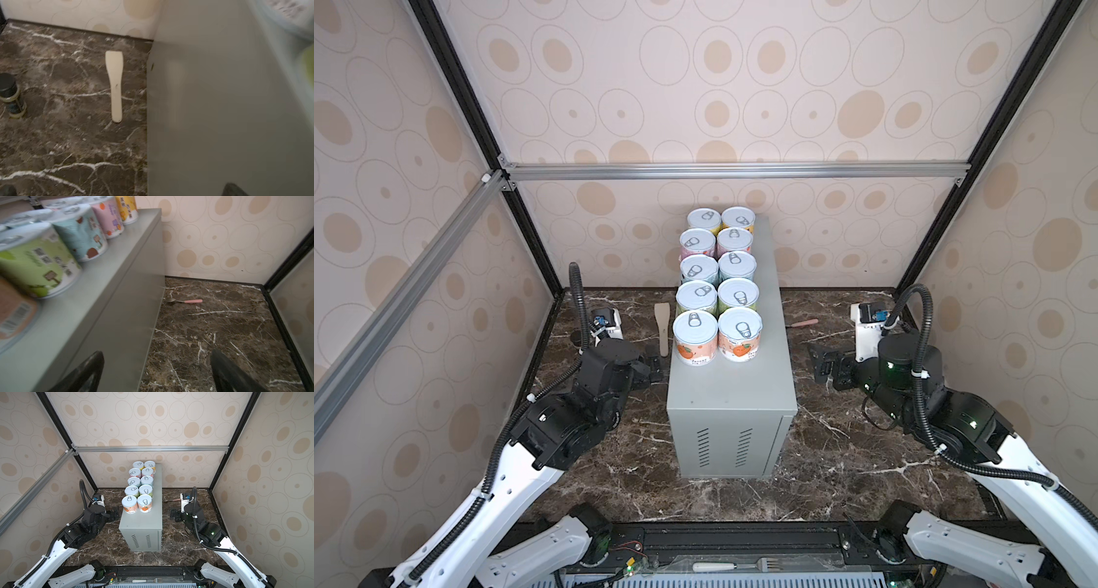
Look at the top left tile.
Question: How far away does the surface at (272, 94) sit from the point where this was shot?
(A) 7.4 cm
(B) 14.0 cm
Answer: B

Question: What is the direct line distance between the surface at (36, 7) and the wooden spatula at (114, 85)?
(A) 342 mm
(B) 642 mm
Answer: A

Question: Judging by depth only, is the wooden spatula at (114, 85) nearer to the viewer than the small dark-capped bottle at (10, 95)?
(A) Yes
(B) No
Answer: B

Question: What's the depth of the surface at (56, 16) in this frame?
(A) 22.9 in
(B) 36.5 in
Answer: A

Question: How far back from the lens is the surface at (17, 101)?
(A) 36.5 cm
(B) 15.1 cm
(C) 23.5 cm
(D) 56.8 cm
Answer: A

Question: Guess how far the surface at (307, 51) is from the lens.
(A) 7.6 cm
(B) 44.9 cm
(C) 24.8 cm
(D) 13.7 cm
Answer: D

